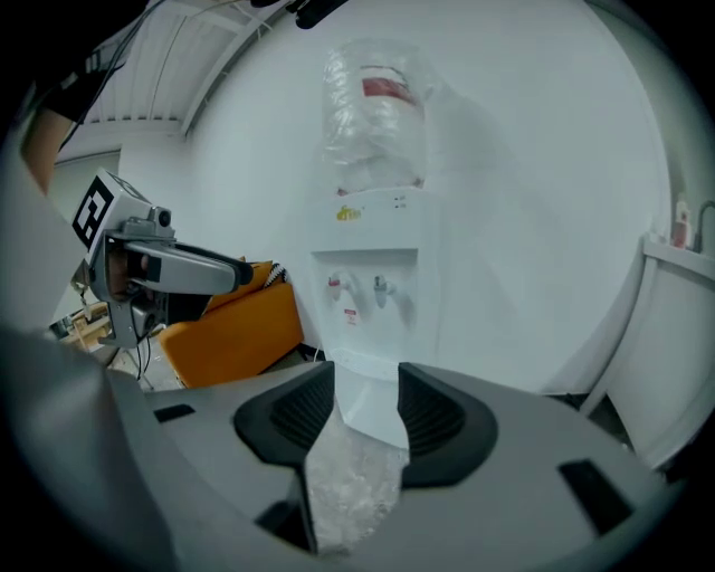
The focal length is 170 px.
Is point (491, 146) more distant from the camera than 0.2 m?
Yes.
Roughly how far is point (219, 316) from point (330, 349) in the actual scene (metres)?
Approx. 0.512 m.
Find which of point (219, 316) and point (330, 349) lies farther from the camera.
Point (219, 316).
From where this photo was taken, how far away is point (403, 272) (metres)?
Approx. 0.322 m.
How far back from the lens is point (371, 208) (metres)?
Approx. 0.281 m.
